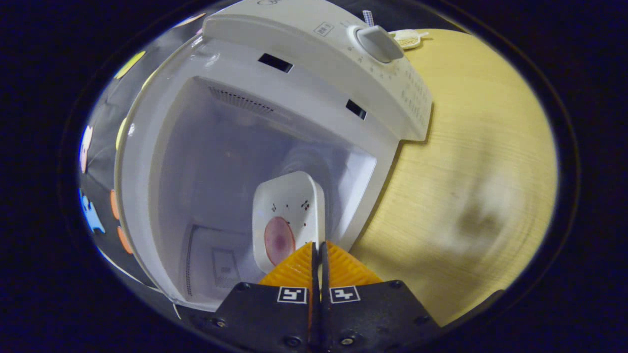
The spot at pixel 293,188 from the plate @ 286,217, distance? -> 4.3 centimetres.
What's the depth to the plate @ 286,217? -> 18.8 centimetres.
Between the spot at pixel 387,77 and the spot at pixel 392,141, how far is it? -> 9.2 centimetres.
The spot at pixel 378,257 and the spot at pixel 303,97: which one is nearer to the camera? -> The spot at pixel 303,97.
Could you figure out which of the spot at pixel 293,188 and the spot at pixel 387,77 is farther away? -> The spot at pixel 293,188.
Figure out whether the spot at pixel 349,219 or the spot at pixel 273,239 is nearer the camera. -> The spot at pixel 349,219.
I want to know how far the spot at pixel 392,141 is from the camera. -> 16.7 centimetres.
